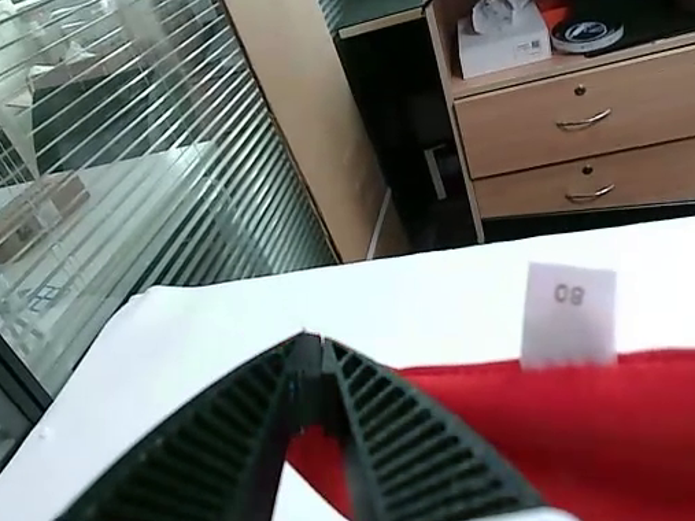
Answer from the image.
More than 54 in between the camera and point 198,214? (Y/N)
N
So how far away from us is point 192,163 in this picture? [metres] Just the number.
1.031
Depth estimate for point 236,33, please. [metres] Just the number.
1.128
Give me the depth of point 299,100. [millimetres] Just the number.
1352
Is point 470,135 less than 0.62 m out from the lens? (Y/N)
N
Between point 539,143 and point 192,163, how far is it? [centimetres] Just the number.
80.2
